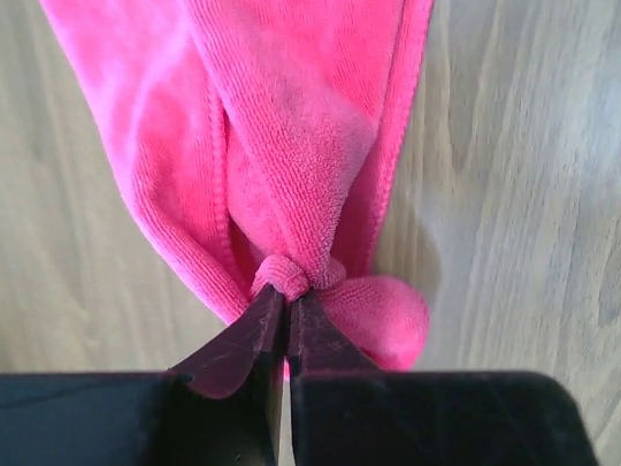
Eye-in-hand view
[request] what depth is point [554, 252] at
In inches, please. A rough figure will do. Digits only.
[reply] 7
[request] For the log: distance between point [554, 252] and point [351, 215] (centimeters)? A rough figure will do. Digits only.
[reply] 8
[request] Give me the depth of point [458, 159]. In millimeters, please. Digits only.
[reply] 178
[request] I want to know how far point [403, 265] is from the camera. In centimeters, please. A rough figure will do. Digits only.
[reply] 20
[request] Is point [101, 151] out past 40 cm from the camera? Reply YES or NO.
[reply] NO
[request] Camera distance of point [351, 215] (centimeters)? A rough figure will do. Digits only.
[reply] 19
